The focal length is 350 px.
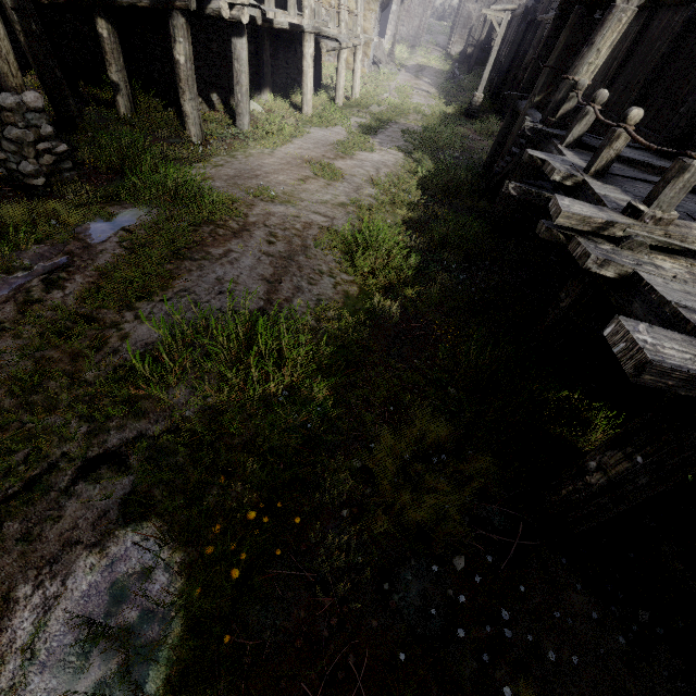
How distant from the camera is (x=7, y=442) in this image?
246 cm

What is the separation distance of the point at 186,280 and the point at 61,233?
1.64 metres

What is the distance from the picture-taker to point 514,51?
963 inches

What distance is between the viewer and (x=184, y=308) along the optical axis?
3.92 metres

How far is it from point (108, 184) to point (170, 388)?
532cm

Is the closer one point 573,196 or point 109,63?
point 573,196

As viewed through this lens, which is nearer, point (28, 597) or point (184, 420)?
point (28, 597)

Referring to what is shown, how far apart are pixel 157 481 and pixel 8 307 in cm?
262

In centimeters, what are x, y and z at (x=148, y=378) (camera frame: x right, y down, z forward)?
(-180, 28, 313)

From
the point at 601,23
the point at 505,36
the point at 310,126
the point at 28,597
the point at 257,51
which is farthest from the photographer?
the point at 505,36

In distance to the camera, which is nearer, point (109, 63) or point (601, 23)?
point (601, 23)

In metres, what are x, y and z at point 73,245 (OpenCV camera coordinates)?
(-3.44, -1.29, 4.36)

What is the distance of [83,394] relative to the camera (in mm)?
2895

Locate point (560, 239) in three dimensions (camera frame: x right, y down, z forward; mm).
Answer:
(2141, -1089, 3504)

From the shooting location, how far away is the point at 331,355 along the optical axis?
3.93m

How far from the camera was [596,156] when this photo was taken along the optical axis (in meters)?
4.43

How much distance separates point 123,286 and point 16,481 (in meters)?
2.20

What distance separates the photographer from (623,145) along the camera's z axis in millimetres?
4238

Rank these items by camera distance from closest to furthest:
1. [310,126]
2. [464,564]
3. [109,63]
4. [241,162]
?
[464,564], [241,162], [109,63], [310,126]

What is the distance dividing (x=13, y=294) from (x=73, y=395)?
1.72 m

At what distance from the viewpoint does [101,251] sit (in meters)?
4.38

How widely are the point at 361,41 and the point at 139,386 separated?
19.4m

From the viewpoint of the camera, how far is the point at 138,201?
515 centimetres
